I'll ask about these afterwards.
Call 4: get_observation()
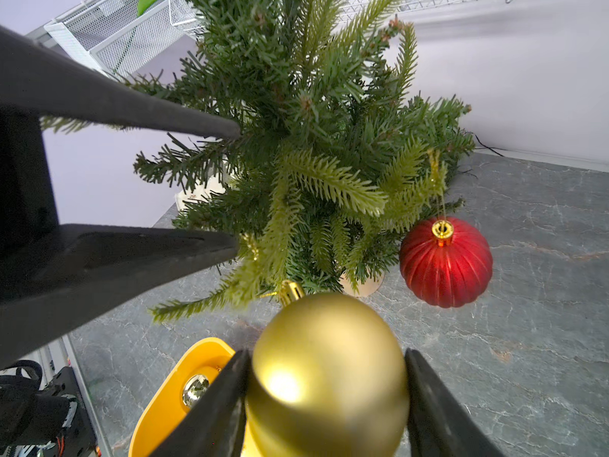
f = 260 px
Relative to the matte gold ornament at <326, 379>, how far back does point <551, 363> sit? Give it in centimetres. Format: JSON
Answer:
{"result_cm": 19.3}
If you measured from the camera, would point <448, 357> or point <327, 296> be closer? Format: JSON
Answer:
{"result": "point <327, 296>"}
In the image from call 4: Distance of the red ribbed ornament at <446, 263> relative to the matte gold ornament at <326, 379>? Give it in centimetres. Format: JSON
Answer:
{"result_cm": 10.6}
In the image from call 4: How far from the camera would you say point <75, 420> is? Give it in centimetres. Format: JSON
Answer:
{"result_cm": 47.7}
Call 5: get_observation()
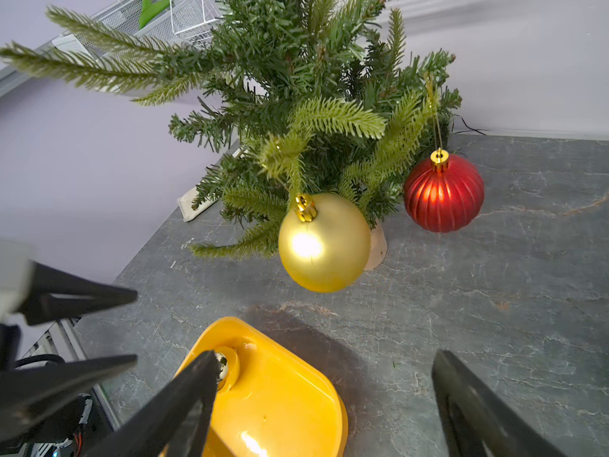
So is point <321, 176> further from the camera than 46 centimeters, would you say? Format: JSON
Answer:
{"result": false}
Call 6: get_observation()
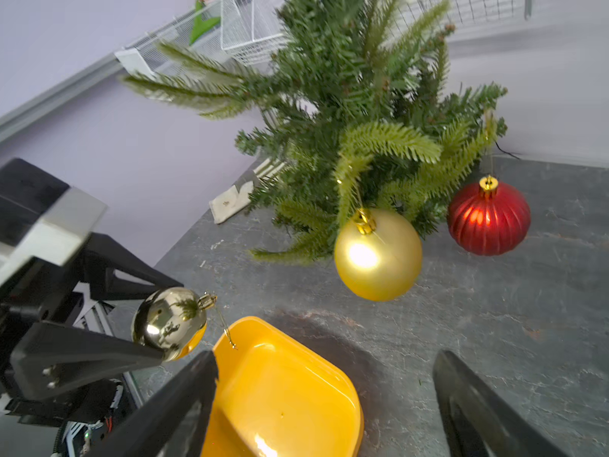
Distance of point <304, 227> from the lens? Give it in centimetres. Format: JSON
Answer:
{"result_cm": 26.3}
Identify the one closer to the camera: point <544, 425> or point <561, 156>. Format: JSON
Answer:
{"result": "point <544, 425>"}
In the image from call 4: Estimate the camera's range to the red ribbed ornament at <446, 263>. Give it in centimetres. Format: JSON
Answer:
{"result_cm": 14.3}
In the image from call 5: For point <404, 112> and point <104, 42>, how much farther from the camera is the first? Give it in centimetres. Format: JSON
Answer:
{"result_cm": 3.7}
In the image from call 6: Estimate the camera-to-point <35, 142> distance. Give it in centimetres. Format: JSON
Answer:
{"result_cm": 56.7}
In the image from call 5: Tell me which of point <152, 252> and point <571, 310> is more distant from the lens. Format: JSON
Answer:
{"result": "point <152, 252>"}
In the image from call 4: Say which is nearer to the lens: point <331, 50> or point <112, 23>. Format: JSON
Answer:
{"result": "point <331, 50>"}
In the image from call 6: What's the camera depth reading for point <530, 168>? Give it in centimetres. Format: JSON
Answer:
{"result_cm": 43.0}
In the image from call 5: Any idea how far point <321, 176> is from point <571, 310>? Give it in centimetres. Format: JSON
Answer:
{"result_cm": 32.4}
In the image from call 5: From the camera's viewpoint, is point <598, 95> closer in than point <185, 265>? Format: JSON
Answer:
{"result": true}
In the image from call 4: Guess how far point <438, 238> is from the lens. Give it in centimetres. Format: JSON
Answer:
{"result_cm": 14.1}
